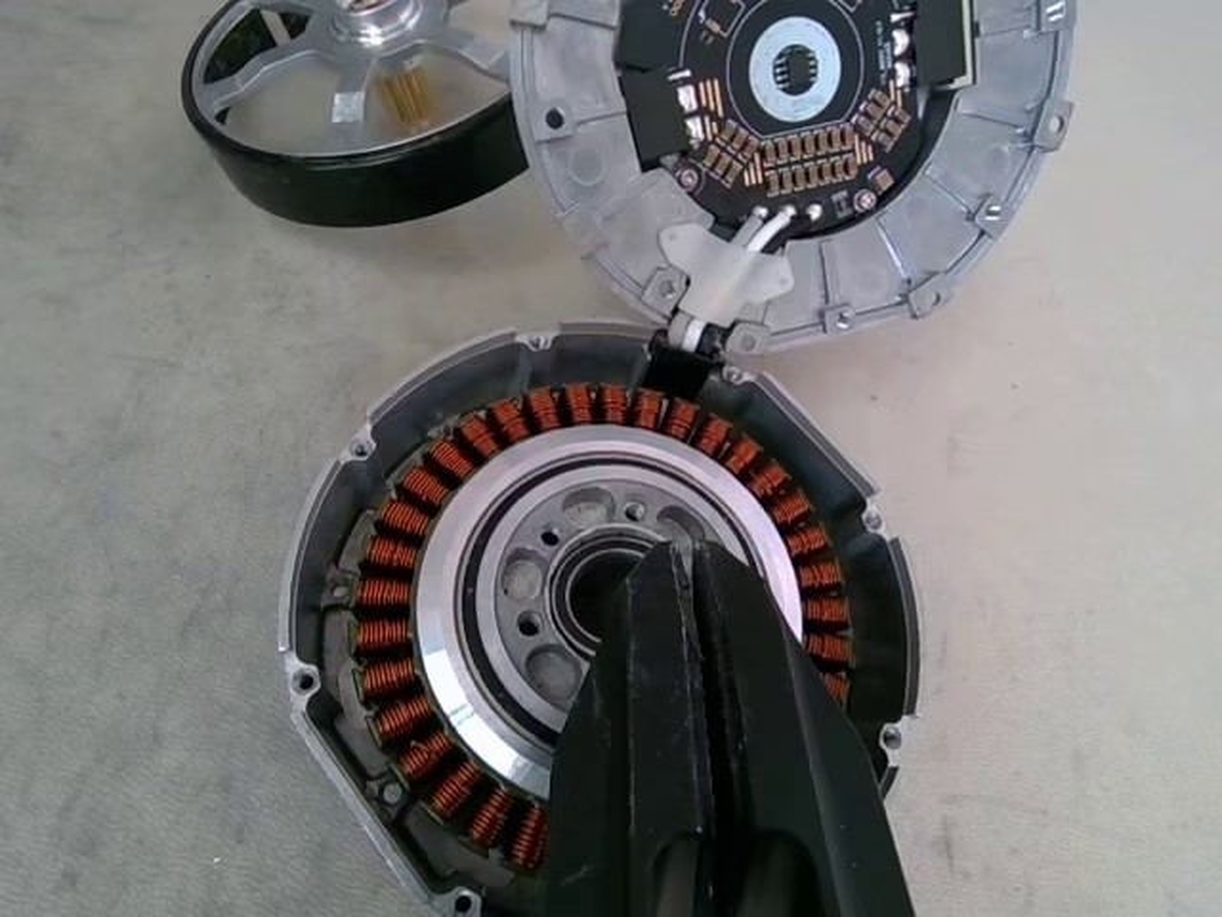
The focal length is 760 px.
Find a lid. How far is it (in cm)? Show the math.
Location: (783, 172)
Endpoints: (539, 176), (1035, 176)
Apparent span = 1035 - 539 = 496 px
True span ≈ 8.6 cm
Depth = focal length * true span / apparent span = 760 * 8.6 / 496 = 13.2 cm
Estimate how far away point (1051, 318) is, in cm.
18.6
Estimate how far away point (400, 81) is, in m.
0.15
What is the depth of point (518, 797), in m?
0.10
